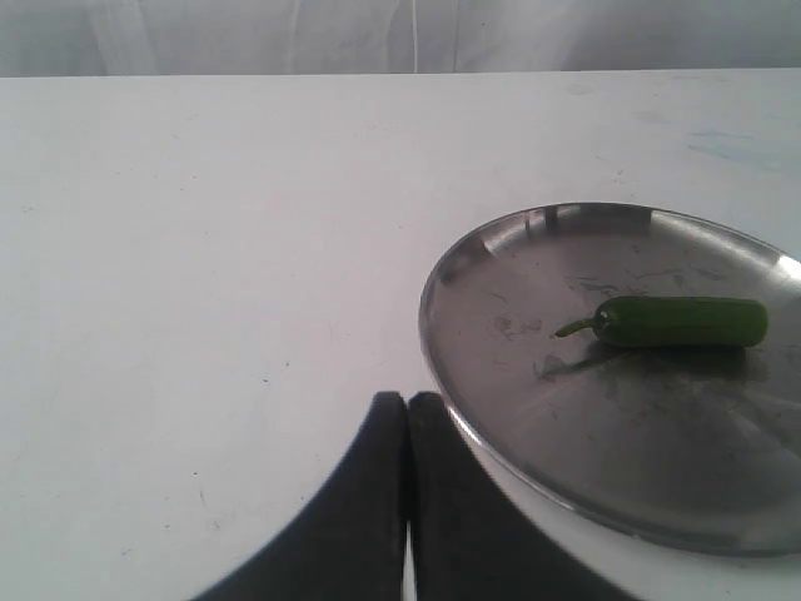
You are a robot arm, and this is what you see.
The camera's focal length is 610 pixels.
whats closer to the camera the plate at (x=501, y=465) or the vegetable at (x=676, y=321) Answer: the plate
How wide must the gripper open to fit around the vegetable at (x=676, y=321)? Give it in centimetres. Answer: That'd be about 2.7 cm.
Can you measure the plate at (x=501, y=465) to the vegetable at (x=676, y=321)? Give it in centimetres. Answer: approx 13.0 cm
